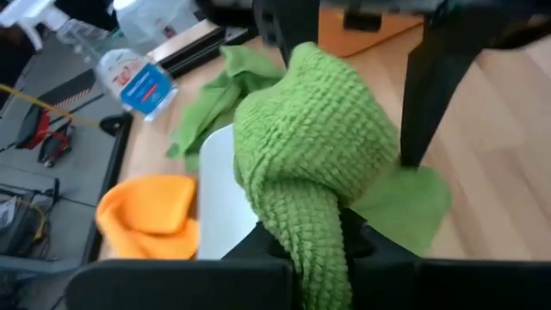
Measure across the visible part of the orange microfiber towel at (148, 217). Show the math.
True size: about 14.2 cm
Opposite edges: (95, 217), (189, 217)
Apparent size = 189 - 95 = 94 px
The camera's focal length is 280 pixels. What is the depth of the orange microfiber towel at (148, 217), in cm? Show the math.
Distance from the camera = focal length * true size / apparent size = 280 * 14.2 / 94 = 42.3 cm
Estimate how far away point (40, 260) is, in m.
2.065
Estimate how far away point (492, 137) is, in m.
0.289
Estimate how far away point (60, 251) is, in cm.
224.7
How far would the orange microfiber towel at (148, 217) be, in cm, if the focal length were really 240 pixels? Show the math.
Distance from the camera = focal length * true size / apparent size = 240 * 14.2 / 94 = 36.3 cm
